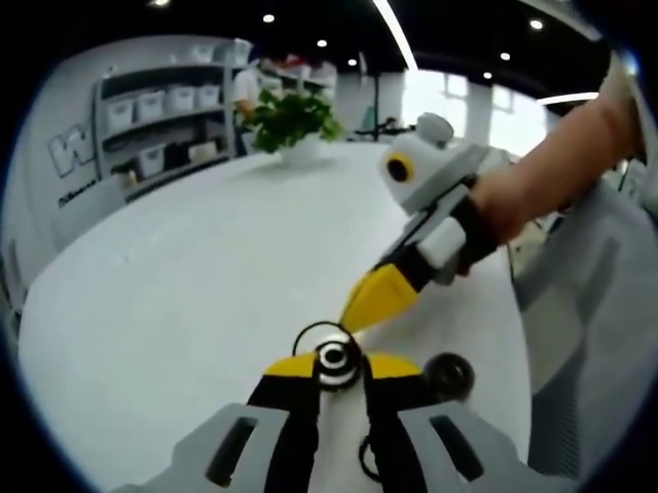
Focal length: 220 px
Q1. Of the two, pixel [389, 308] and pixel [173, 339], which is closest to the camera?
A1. The nearer one is pixel [389, 308].

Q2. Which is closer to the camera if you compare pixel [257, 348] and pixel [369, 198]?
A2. That's pixel [257, 348].

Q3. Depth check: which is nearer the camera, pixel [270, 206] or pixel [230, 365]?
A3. Pixel [230, 365], I think.

